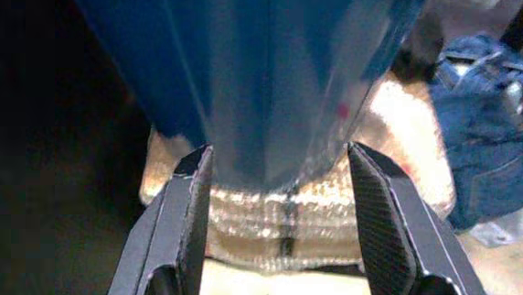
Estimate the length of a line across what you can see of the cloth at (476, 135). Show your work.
Physical size ≈ 31.1 cm
Opposite edges: (476, 36), (476, 223)
Size in pixels = 223 − 36 = 187 px
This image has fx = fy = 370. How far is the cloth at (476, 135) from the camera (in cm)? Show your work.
Depth = focal length × physical size ÷ size in pixels = 370 × 31.1 ÷ 187 = 61.5 cm
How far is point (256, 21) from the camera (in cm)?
18.8
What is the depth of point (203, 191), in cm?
9.6
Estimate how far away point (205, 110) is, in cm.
28.4
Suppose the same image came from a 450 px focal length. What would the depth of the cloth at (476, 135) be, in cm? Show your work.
Depth = focal length × physical size ÷ size in pixels = 450 × 31.1 ÷ 187 = 74.8 cm
